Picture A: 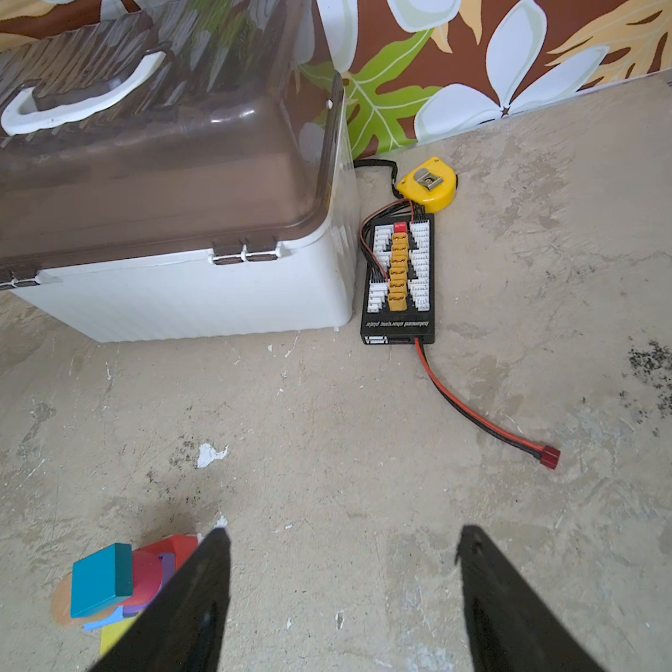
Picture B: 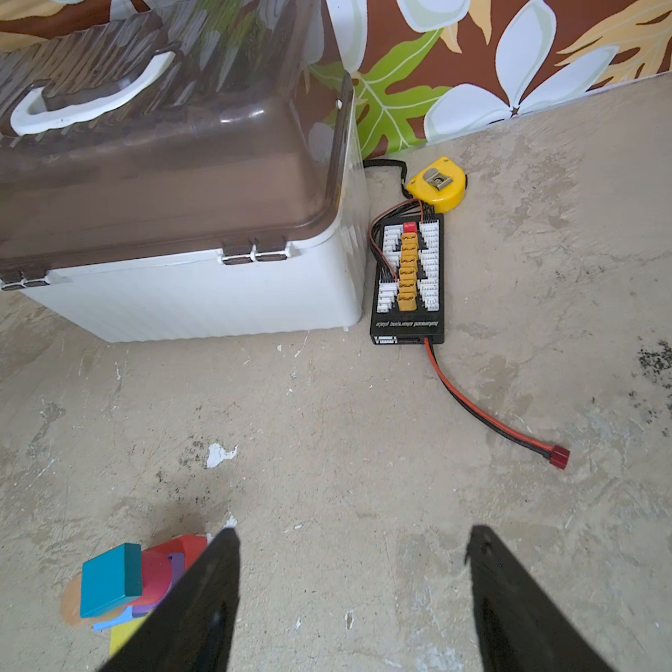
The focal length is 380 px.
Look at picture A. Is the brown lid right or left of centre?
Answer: Left
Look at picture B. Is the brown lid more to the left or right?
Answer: Left
